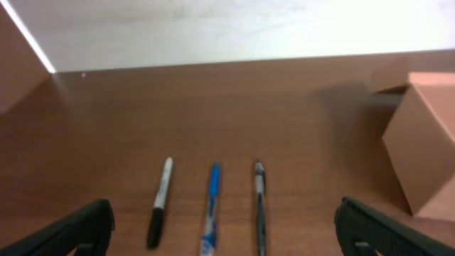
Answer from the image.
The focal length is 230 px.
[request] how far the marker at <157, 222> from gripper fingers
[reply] around 22.2cm
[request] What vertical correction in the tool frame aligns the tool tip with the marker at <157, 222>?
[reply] down: 15.6cm
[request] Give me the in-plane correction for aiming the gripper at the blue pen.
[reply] left: 2.2cm / down: 16.1cm
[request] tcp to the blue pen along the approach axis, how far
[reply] around 11.3cm
